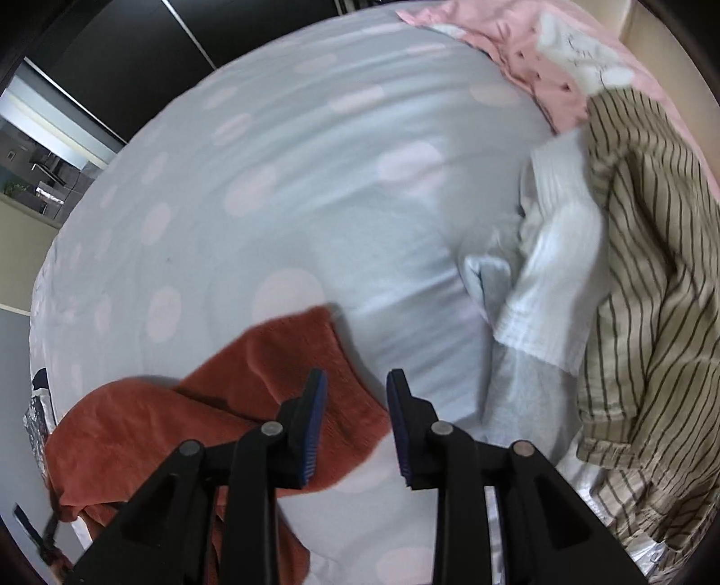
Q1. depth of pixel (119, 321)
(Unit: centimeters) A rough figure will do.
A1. The camera is 29 cm from pixel (119, 321).

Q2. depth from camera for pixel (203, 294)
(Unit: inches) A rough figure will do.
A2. Approximately 10 in.

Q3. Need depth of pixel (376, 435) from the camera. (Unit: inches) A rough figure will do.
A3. Its depth is about 8 in.

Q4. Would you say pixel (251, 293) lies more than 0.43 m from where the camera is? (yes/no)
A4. No.

